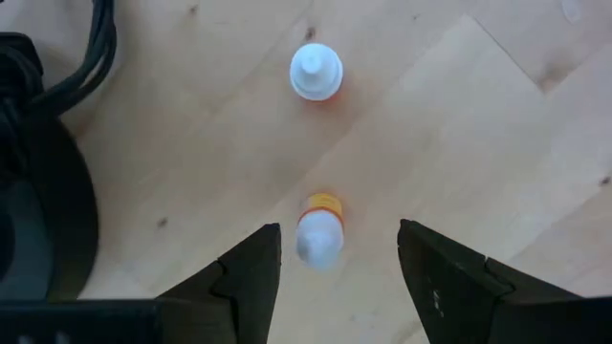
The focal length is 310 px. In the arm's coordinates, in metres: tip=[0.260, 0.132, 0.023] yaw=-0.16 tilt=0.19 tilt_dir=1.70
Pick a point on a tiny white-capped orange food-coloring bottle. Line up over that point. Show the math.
Tiny white-capped orange food-coloring bottle: pixel (320, 229)
Spot straight below the gripper: (337, 229)
Gap right in the image ≈ -0.006 m
Gap up in the image ≈ 0.002 m
Image right, in the arm's axes = (cos(yaw), sin(yaw)) = (cos(-0.16), sin(-0.16)) = (0.987, -0.159)
Image up, in the arm's axes = (-sin(yaw), cos(yaw)) = (0.159, 0.987)
Move = gap right · image right + gap up · image up = -0.006 · (0.987, -0.159) + 0.002 · (0.159, 0.987) = (-0.006, 0.003) m
Goal = tip + move = (0.260, 0.132) + (-0.006, 0.003) = (0.254, 0.135) m
Distance to move = √((-0.006)² + 0.003²) = 0.007 m
Already lined up (within 0.02 m)? 0.007 < 0.02, so yes
